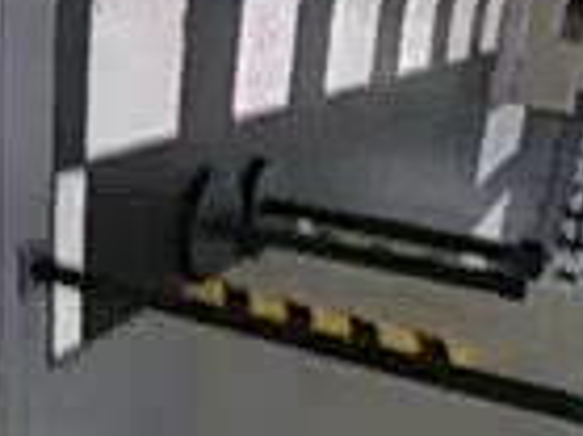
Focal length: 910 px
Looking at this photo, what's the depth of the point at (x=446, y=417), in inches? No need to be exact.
Its depth is about 94 in.
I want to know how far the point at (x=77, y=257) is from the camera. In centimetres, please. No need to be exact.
Looks like 198 cm.
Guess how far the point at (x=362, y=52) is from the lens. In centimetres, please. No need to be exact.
Looks like 355 cm.
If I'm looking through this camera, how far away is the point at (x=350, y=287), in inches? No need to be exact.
Its depth is about 106 in.
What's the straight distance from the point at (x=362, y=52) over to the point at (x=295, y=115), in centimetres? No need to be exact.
I'd say 63 cm.
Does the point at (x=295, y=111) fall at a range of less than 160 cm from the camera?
no
